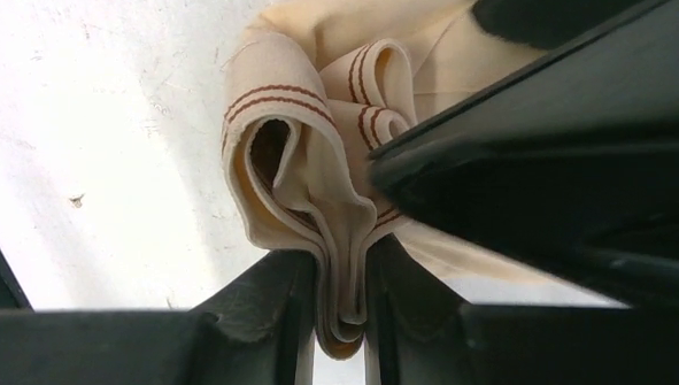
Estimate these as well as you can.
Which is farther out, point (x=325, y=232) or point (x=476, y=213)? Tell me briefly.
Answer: Point (x=325, y=232) is deeper.
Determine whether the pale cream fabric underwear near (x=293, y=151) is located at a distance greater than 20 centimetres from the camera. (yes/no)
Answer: no
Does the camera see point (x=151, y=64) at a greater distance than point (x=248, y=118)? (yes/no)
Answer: yes
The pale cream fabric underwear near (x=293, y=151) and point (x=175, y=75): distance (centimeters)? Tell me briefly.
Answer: That's roughly 6.0 centimetres.
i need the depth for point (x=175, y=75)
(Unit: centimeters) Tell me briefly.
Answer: Around 13.7 centimetres.
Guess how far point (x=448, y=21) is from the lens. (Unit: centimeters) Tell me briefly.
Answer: It's 11.9 centimetres away.
